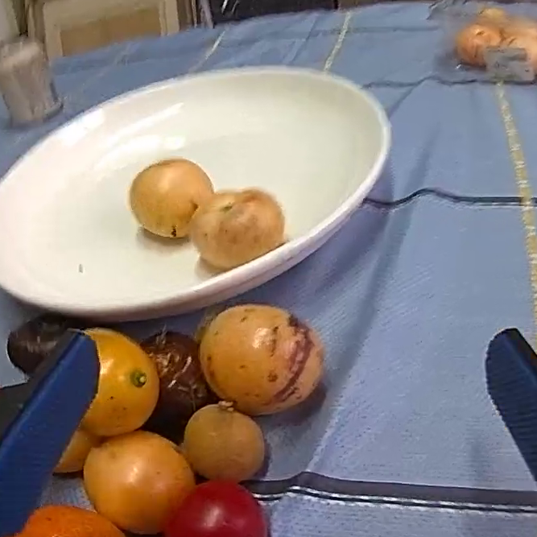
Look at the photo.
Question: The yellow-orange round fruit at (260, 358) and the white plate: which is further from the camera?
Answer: Of the yellow-orange round fruit at (260, 358) and the white plate, the camera is farther from the white plate.

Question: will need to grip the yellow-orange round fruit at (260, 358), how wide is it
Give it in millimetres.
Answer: A grasp on the yellow-orange round fruit at (260, 358) requires a jaw opening of about 43 mm.

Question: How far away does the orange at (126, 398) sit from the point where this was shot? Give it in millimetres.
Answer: The estimated depth of the orange at (126, 398) from the camera is 143 mm.

